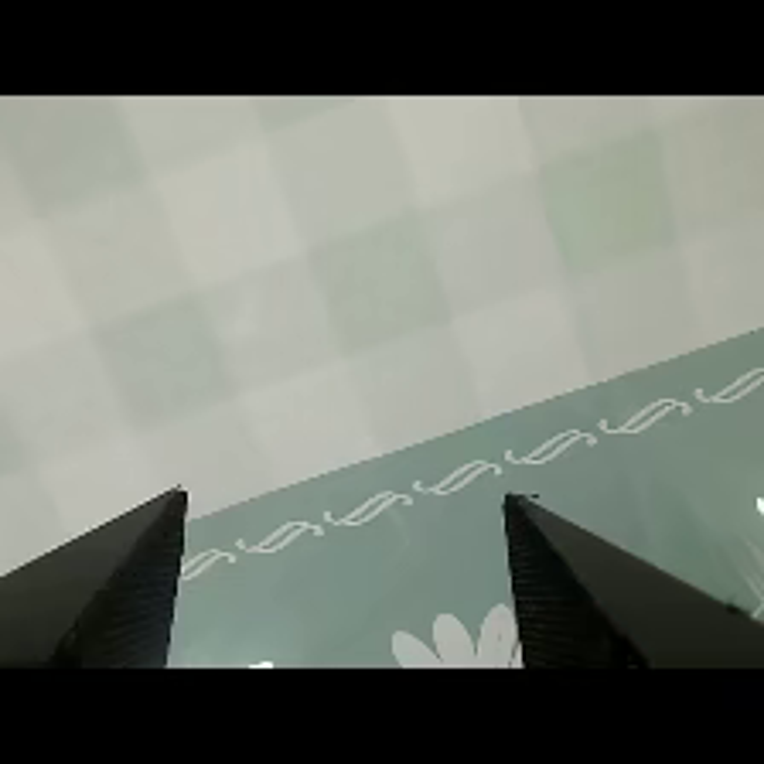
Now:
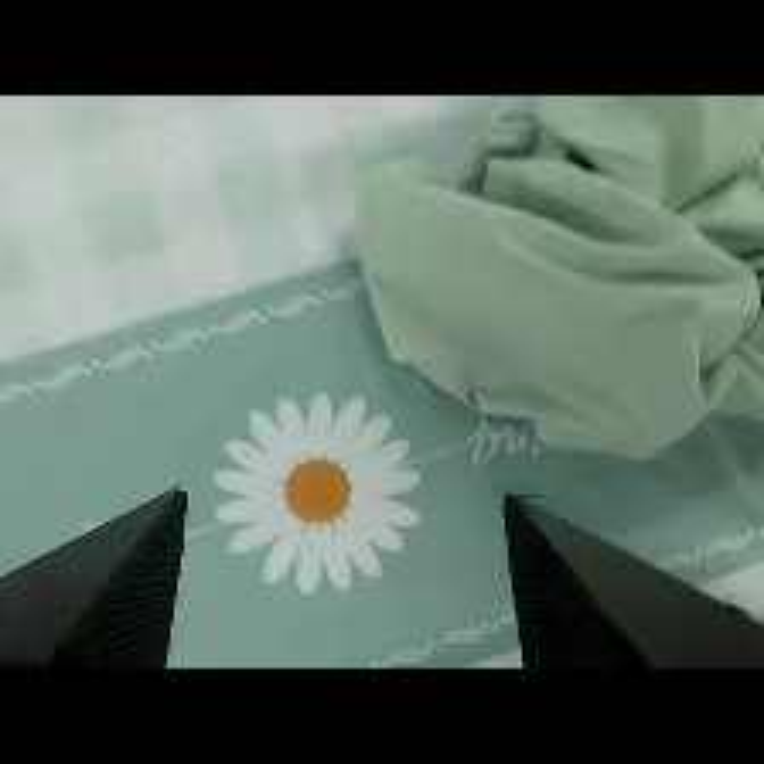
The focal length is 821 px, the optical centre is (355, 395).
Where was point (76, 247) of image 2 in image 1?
[108, 399]
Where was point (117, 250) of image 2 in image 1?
[174, 402]
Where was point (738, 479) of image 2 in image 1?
out of view
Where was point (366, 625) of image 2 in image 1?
out of view
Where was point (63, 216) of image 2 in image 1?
[79, 349]
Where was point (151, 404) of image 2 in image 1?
[246, 625]
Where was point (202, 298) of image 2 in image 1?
[315, 472]
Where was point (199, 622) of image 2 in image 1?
out of view
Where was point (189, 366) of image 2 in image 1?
[298, 573]
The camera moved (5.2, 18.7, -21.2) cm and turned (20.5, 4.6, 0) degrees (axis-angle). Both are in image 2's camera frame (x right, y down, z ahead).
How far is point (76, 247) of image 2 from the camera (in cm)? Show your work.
Same point in image 1: (108, 399)
Lens distortion: small
With the camera's turn undone = (108, 399) rotated by (-20.5, -4.6, 0) degrees = (13, 712)
Parallax in y = 712 - 247 = 465 px
Pixels from centre = 712 - 395 = 317 px
Depth = (focal length · move down - pixels from centre · move ahead) / parallax = (821 · 18.7 - 317 · (-21.2)) / 465 = (15352.7 - (-6720.4)) / 465 = 22073.1 / 465 = 47.5 cm
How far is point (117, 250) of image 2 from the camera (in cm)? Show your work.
Same point in image 1: (174, 402)
Lens distortion: small
With the camera's turn undone = (174, 402) rotated by (-20.5, -4.6, 0) degrees = (87, 714)
Parallax in y = 714 - 250 = 464 px
Pixels from centre = 714 - 395 = 319 px
Depth = (focal length · move down - pixels from centre · move ahead) / parallax = (821 · 18.7 - 319 · (-21.2)) / 464 = (15352.7 - (-6762.8)) / 464 = 22115.5 / 464 = 47.7 cm
